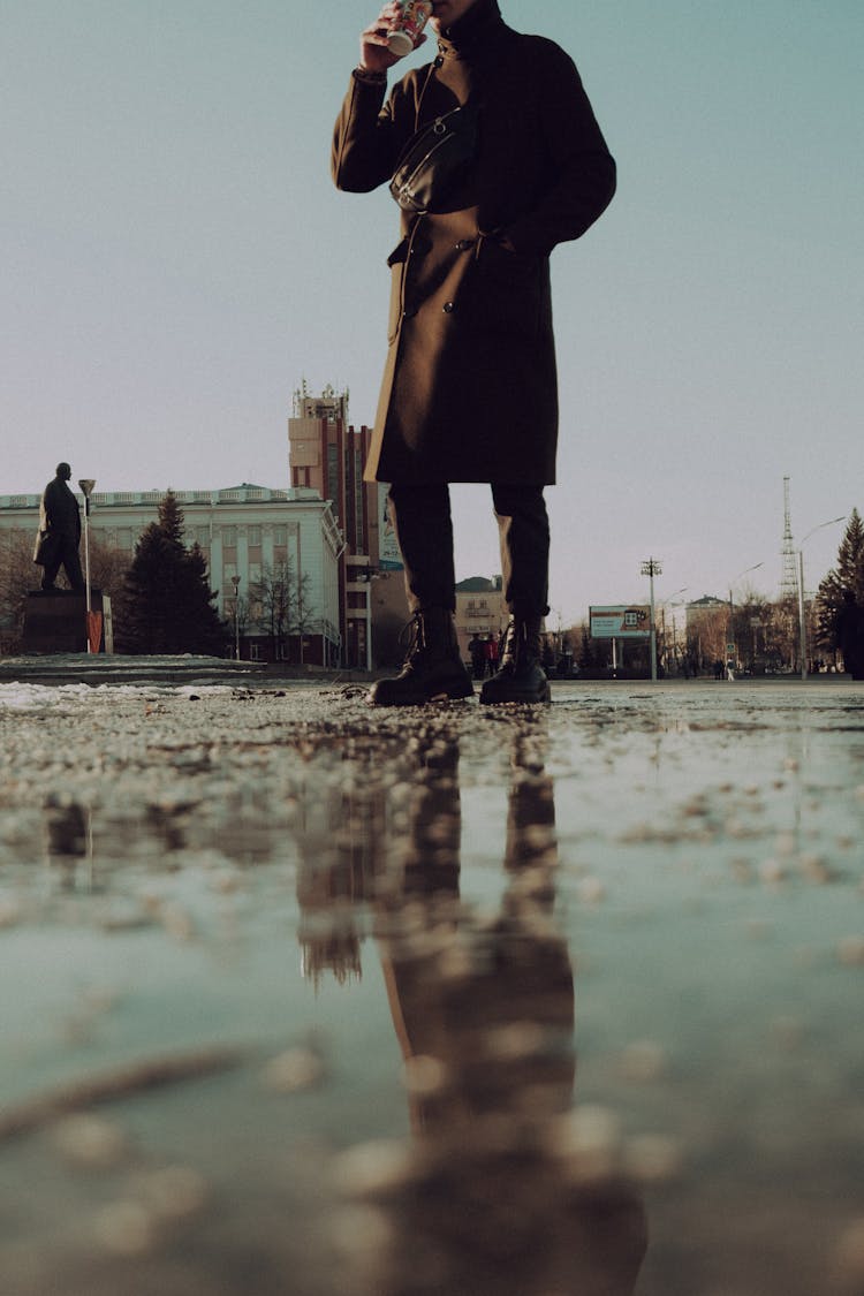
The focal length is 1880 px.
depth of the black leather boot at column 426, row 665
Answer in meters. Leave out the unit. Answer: 4.282
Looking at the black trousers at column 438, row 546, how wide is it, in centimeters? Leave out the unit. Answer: 35.6
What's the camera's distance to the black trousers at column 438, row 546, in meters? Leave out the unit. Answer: 4.246
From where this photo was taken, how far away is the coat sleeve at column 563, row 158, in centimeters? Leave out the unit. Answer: 415.5
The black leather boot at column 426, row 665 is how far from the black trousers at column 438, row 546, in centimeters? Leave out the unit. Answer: 27.3
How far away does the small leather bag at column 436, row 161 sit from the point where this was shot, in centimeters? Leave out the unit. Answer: 411.9
